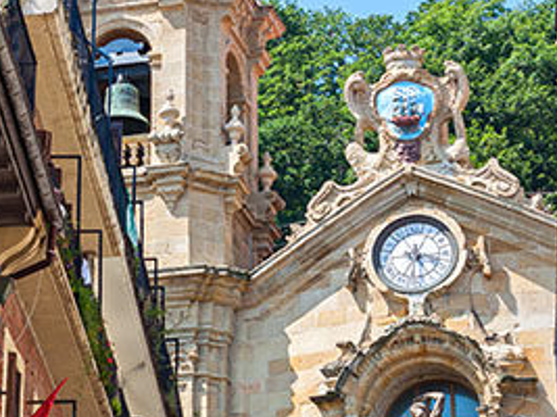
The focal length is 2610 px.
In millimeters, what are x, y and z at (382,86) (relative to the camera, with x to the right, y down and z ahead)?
(1985, -2328, 50022)

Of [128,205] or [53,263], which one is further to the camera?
[128,205]

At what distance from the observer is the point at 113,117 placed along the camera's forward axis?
1321 inches

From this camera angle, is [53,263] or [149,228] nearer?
[53,263]

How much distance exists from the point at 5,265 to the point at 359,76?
84.6 feet

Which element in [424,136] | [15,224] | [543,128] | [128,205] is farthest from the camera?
[543,128]

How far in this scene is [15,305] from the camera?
25.5 meters

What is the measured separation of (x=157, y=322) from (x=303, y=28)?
4116 cm

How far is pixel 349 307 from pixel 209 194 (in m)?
3.79

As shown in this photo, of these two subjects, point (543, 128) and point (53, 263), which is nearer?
point (53, 263)

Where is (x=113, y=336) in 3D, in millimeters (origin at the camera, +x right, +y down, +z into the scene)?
(-2076, 1619, 32914)

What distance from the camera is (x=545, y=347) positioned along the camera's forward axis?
46.8m

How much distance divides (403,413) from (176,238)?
5.62 metres

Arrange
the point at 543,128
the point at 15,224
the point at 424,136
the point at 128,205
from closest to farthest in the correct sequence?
the point at 15,224
the point at 128,205
the point at 424,136
the point at 543,128

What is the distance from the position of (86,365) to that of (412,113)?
75.5 feet

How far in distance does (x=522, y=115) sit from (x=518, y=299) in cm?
2093

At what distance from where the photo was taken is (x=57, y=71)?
85.3 feet

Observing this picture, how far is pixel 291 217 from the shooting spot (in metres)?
66.4

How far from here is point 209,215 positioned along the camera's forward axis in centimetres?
5007

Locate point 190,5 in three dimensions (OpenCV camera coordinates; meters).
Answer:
(-1.72, -4.00, 51.27)

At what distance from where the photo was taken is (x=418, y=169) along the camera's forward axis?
48.2 meters

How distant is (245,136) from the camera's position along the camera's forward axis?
52.3 metres

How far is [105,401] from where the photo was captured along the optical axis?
92.4 ft
